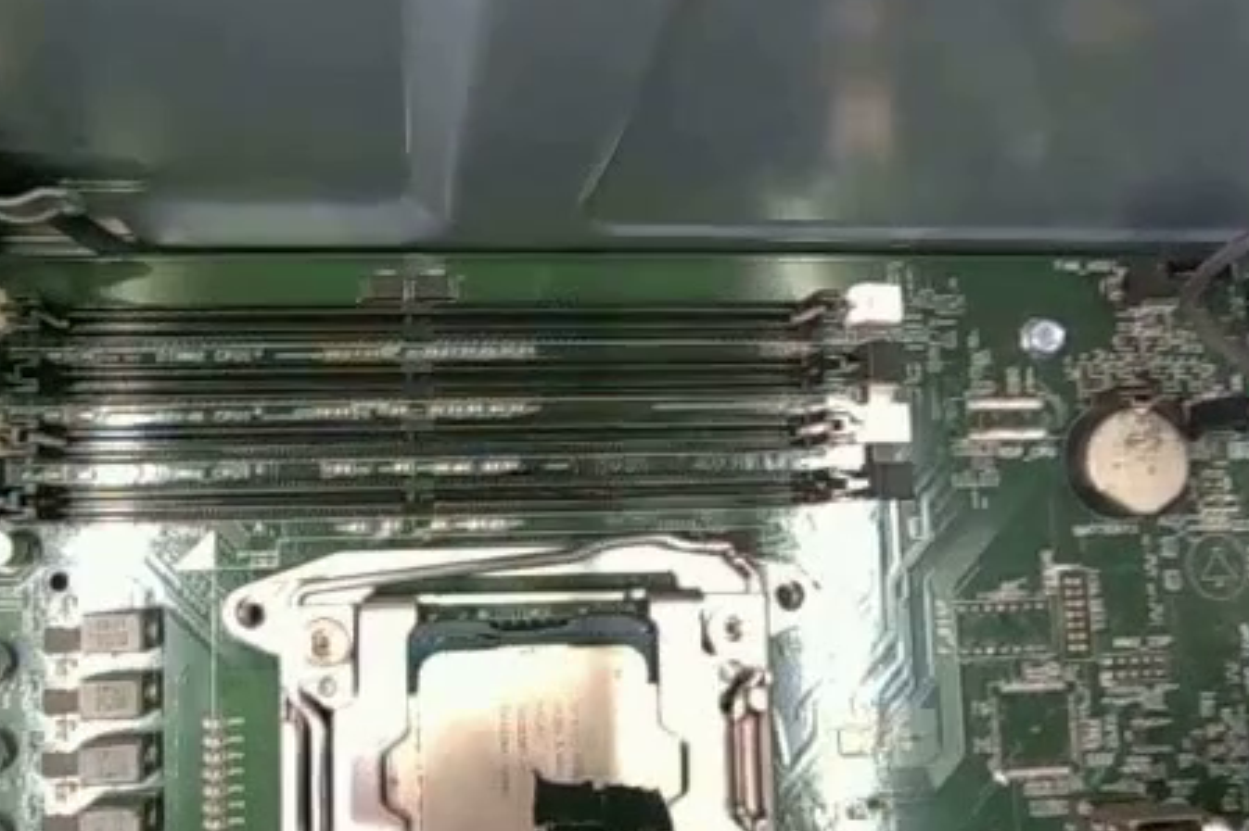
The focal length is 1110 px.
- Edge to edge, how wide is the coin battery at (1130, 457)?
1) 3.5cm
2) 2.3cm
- 2
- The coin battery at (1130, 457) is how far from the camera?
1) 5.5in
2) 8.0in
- 2
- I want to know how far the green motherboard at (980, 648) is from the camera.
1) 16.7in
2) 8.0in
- 2
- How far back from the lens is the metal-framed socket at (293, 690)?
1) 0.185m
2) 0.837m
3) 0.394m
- 1
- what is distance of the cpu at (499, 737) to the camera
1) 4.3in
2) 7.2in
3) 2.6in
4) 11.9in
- 2
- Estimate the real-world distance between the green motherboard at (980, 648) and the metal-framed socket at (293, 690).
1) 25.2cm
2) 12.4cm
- 2
